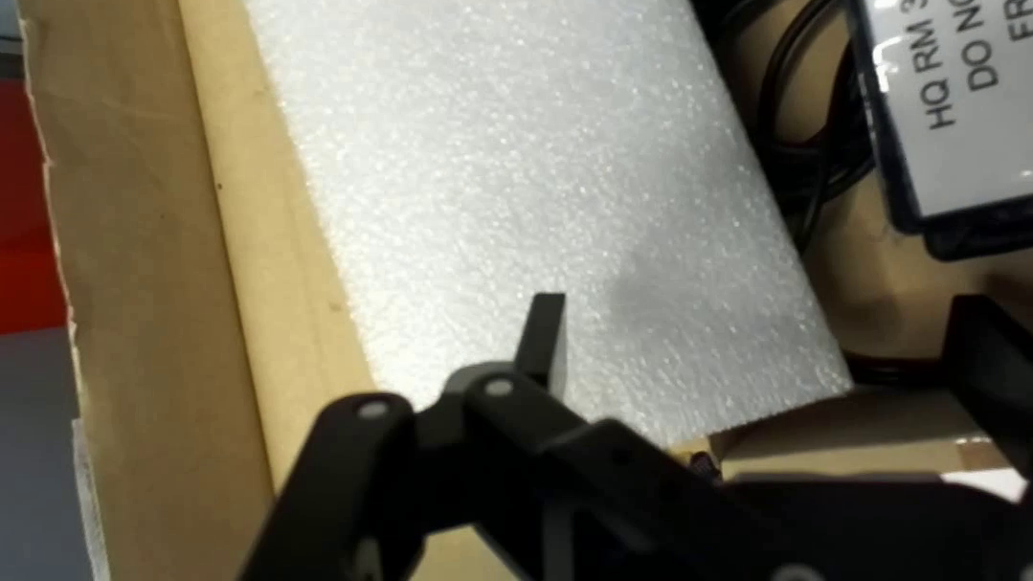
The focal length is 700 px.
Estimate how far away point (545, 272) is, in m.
0.17
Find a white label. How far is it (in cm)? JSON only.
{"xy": [980, 57], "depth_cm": 14.6}
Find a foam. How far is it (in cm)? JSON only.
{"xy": [529, 163], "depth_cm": 18.0}
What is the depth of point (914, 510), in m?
0.09
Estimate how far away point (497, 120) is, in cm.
18.2
